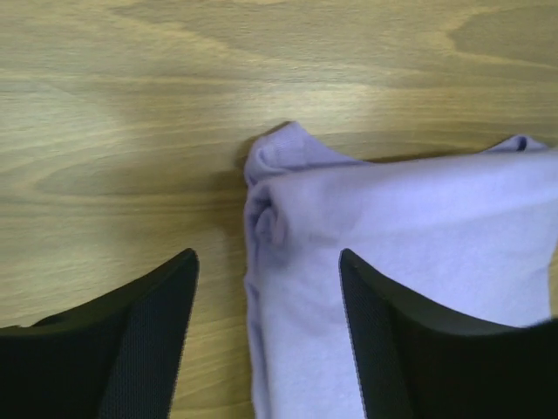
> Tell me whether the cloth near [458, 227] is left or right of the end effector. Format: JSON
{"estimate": "right"}
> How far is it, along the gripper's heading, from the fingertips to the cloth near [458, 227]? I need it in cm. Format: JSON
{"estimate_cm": 5.5}
